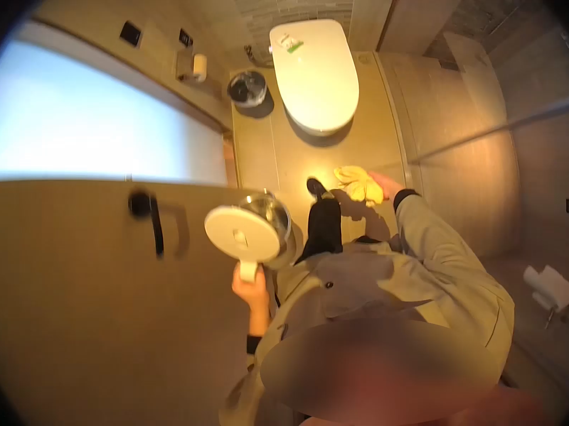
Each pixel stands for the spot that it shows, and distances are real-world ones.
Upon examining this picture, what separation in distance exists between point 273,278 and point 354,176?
39.7 cm

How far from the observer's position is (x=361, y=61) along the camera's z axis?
3.799ft

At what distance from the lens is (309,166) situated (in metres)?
1.294

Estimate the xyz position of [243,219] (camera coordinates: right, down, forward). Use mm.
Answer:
(-61, 9, 322)

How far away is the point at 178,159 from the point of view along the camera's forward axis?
2.640ft

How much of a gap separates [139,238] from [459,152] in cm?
166.1

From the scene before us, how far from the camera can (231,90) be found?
106.4 centimetres

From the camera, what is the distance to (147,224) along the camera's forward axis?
37.1 centimetres

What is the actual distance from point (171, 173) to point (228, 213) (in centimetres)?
62.1

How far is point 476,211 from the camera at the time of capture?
1066 mm

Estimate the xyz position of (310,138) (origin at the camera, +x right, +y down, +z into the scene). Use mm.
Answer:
(154, -449, 1263)

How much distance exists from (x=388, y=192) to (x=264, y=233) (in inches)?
15.44

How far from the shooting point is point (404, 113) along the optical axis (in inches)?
44.48

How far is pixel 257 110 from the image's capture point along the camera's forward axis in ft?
4.073

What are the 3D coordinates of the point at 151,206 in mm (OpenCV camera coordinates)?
(-260, -15, 371)

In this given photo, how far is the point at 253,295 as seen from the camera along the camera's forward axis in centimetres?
40.7

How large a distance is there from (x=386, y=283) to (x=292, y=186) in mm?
1098
